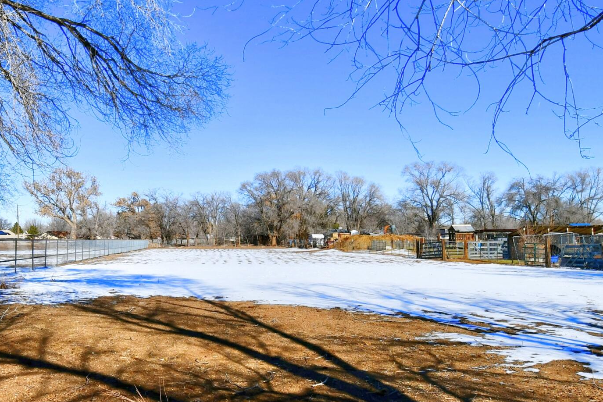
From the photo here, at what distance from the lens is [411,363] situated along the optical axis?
733 cm

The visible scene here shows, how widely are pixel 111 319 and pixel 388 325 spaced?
4.76m

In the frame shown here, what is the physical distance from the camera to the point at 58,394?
16.8ft

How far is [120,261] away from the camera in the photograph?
31617 mm

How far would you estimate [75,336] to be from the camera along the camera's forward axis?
25.3 ft

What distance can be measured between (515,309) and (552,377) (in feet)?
21.6

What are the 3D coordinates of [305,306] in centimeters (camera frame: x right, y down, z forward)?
(-5, 225, 1228)

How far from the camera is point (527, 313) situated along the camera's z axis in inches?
495

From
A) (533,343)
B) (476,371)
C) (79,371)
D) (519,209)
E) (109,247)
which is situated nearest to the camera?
(79,371)

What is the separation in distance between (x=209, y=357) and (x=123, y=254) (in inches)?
1541

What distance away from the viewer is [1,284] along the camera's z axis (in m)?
14.5

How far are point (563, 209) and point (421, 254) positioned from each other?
133ft

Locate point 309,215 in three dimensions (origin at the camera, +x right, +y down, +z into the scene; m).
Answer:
(0.27, 2.05, 81.50)

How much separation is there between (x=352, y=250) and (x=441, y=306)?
46.2m

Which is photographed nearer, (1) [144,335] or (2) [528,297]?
(1) [144,335]

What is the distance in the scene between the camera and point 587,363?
7799 mm

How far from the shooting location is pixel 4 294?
12.3 m

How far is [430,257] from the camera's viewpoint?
148 ft

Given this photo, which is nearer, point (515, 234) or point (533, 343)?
point (533, 343)

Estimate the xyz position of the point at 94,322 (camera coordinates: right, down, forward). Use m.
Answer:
(-3.49, 2.04, 8.91)

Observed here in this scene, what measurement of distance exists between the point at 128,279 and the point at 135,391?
13612mm

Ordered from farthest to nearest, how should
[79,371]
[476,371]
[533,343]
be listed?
[533,343]
[476,371]
[79,371]

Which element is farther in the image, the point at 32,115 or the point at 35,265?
the point at 35,265
